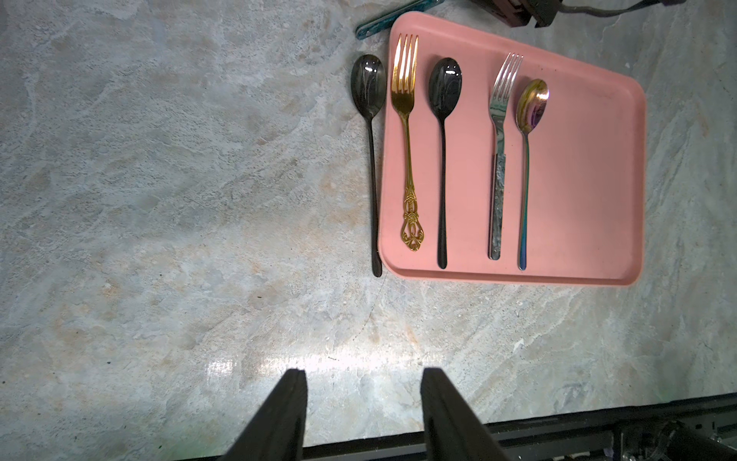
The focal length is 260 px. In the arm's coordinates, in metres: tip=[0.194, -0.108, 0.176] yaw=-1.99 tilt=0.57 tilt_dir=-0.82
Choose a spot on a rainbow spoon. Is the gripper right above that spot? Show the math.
Rainbow spoon: pixel (532, 104)
Where the gripper would land: (324, 295)
Error right in the picture ≈ 0.246 m
Error up in the picture ≈ 0.205 m
Picture right, in the arm's axes = (cos(yaw), sin(yaw)) = (cos(-1.99), sin(-1.99)) = (-0.407, -0.913)
Picture up, in the arm's axes = (-sin(yaw), cos(yaw)) = (0.913, -0.407)
Move = error right * picture right + error up * picture up = 0.246 * (-0.407, -0.913) + 0.205 * (0.913, -0.407) = (0.087, -0.308) m
Target = tip + move = (0.194, -0.108) + (0.087, -0.308) = (0.281, -0.416) m
Length of the move = sqrt(0.087^2 + (-0.308)^2) = 0.320 m
Lined up (within 0.02 m)? 0.320 >= 0.02, so no
